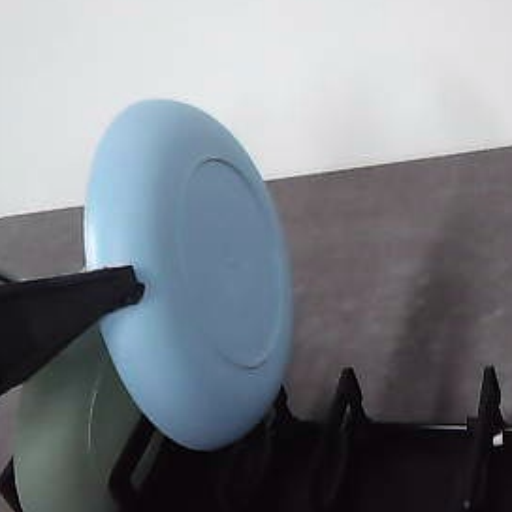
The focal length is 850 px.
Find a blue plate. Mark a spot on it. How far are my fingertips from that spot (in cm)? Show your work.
Where the fingertips would meet: pixel (247, 373), depth ≈ 13.4 cm
Blue plate: pixel (181, 208), depth ≈ 43.6 cm
Ahead = object depth - fingertip depth = 43.6 - 13.4 = 30.2 cm
Right of the fingertips ≈ -3.4 cm
Down from the fingertips ≈ -2.7 cm
Total distance = √(ahead² + right² + down²) = √(30.2² + (-3.4)² + (-2.7)²) = 30.5 cm
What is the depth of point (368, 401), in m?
0.645
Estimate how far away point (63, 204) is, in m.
1.130
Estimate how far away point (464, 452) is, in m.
0.560
